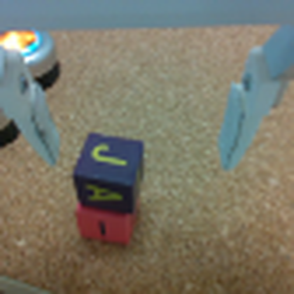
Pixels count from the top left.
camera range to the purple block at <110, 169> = 21 centimeters
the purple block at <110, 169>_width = 4 centimeters
